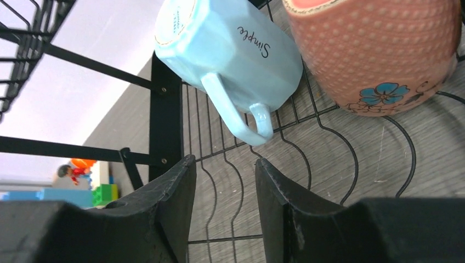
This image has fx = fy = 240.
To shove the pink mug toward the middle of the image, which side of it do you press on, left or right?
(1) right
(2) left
(1) right
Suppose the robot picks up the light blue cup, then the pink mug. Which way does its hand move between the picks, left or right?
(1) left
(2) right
(2) right
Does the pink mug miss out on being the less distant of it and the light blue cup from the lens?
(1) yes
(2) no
(2) no
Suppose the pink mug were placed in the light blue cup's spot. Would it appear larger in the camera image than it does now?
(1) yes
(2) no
(2) no
